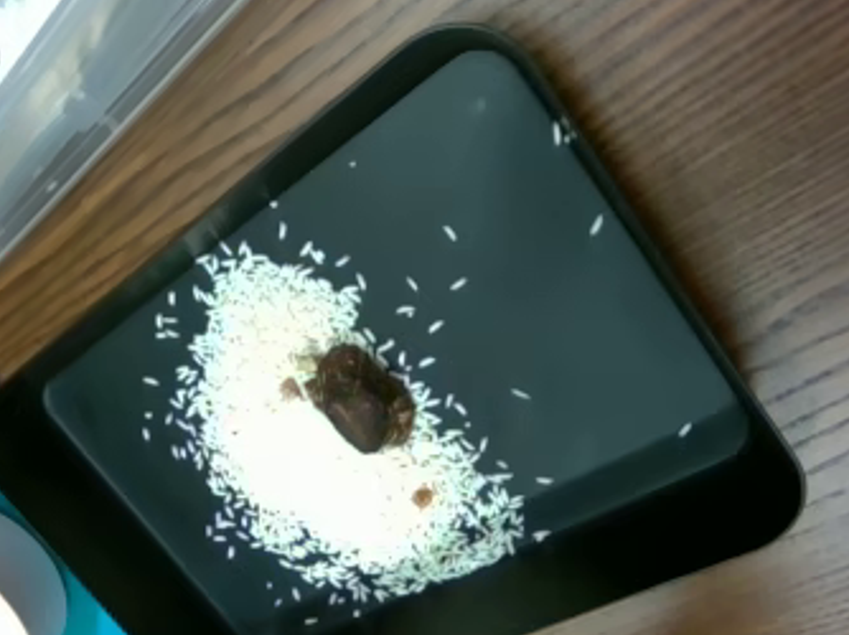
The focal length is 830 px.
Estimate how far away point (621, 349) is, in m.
0.280
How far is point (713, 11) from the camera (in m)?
0.232
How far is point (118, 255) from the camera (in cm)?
32.8
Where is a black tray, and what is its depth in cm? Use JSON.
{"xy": [441, 151], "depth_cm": 27.0}
